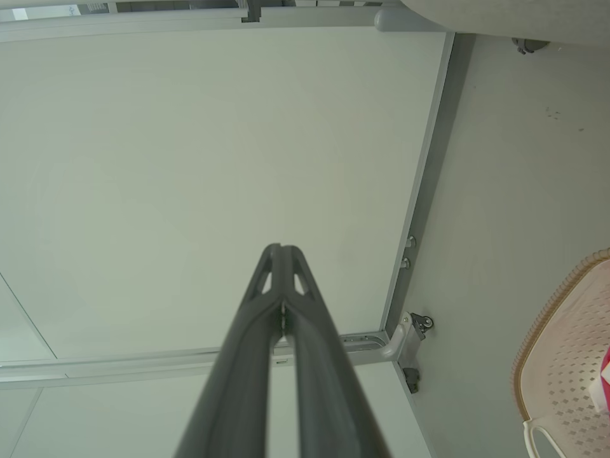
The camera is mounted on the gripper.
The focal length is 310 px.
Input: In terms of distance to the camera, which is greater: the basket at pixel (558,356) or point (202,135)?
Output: point (202,135)
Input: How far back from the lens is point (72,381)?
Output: 90.8 cm
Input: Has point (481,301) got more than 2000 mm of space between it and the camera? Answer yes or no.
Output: no
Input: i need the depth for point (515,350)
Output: 66.0 cm
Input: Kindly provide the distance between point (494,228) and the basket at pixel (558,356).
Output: 30.9 cm
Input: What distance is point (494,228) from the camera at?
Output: 68.9 cm
